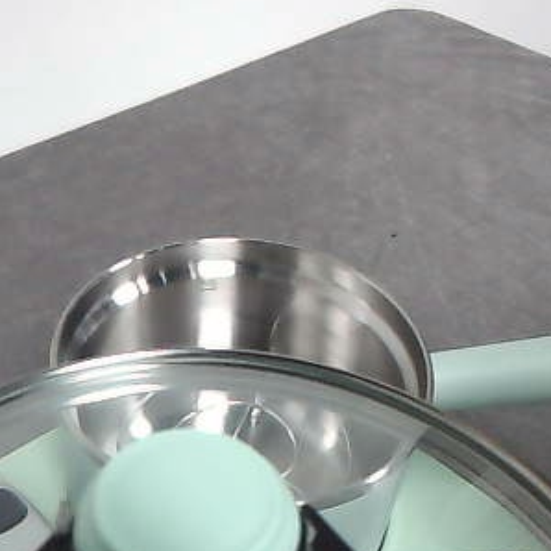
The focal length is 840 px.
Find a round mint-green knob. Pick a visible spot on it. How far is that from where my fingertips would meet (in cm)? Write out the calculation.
Where the fingertips would meet: pixel (196, 540), depth ≈ 12.3 cm
Round mint-green knob: pixel (185, 527), depth ≈ 10.4 cm
Forward = object depth - fingertip depth = 10.4 - 12.3 = -1.9 cm
Right of the fingertips ≈ -0.1 cm
Down from the fingertips ≈ -0.6 cm
Distance = √(forward² + right² + down²) = √((-1.9)² + (-0.1)² + (-0.6)²) = 2.0 cm
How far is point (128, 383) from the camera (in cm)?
17.9
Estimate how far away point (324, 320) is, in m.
0.379
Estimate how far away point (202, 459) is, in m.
0.114
